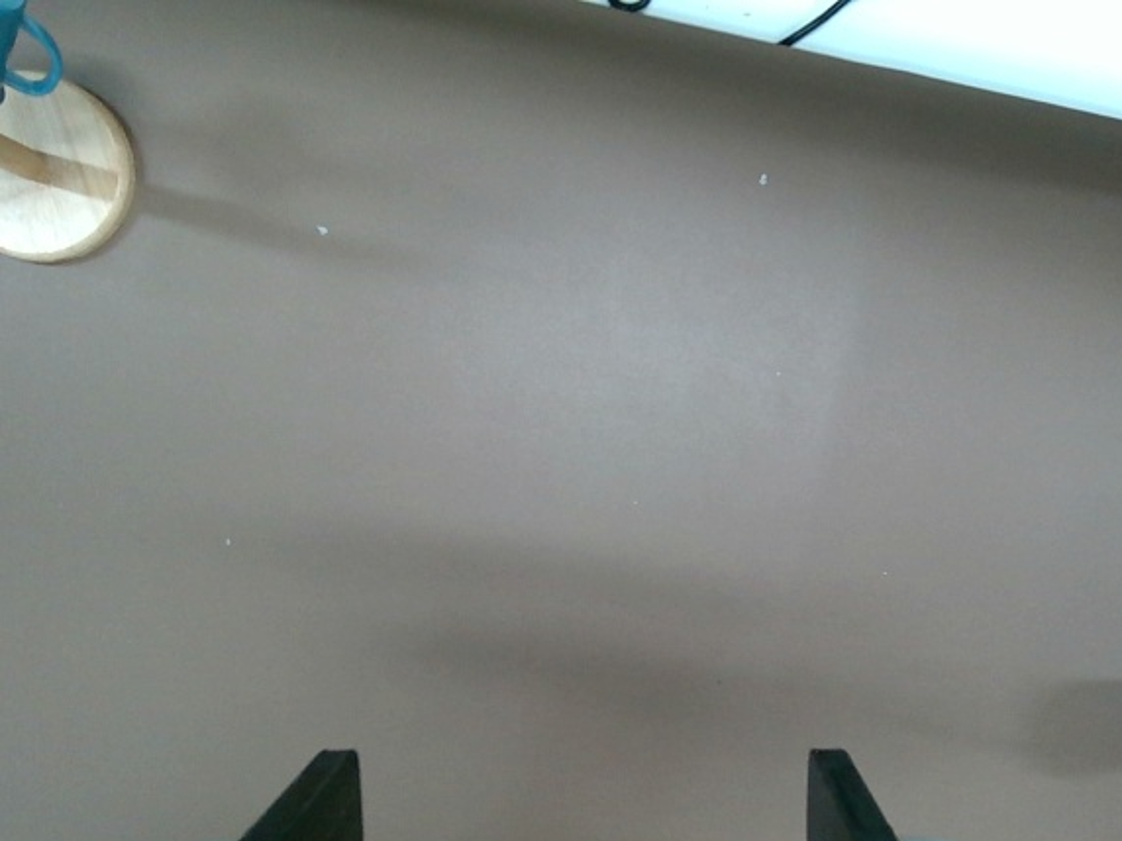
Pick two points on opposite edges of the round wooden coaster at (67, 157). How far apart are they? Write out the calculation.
True size ≈ 12.1 cm
Opposite edges: (67, 81), (67, 259)
Apparent size = 259 - 81 = 178 px
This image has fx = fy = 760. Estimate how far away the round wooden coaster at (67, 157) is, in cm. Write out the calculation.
Depth = focal length · true size / apparent size = 760 · 12.1 / 178 = 51.7 cm
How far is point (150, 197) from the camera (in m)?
0.55
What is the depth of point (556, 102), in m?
0.55
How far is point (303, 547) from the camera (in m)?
0.58
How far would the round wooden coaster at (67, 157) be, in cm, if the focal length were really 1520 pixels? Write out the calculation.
Depth = focal length · true size / apparent size = 1520 · 12.1 / 178 = 103.3 cm
